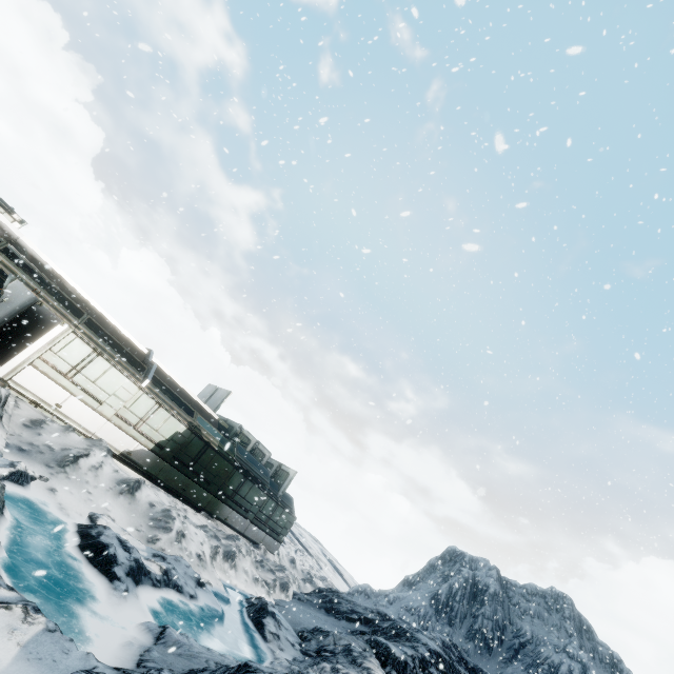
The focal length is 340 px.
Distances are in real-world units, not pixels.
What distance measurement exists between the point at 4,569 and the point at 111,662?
2.18 m

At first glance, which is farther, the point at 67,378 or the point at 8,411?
the point at 67,378

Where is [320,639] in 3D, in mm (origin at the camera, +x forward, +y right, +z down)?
(12383, -600, 11125)

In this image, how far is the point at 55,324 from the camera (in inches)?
517

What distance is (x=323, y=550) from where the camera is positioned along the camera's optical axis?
5841 cm

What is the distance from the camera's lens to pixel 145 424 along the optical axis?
15.7m

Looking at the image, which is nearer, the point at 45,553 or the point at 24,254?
the point at 45,553

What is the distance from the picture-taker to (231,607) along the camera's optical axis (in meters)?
11.4

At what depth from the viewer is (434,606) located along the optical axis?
94.9ft

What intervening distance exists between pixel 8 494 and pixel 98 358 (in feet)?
24.7

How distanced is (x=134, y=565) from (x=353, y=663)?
6.86 metres

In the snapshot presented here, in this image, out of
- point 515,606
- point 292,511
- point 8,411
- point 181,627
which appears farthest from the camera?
point 515,606

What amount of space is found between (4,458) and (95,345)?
671 cm

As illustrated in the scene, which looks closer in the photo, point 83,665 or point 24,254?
point 83,665

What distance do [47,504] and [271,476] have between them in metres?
17.1

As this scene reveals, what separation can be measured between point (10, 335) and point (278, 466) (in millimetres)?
17326

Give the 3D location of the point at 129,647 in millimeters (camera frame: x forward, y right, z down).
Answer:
(5145, -3175, 4735)

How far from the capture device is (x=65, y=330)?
43.9ft

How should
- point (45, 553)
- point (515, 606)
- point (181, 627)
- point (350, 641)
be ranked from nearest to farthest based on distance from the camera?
point (45, 553) → point (181, 627) → point (350, 641) → point (515, 606)

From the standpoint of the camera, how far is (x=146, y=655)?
510 centimetres

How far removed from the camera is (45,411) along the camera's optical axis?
13.0 m

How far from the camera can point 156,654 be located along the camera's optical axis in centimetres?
521

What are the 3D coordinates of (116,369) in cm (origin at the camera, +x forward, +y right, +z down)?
(1464, -959, 140)
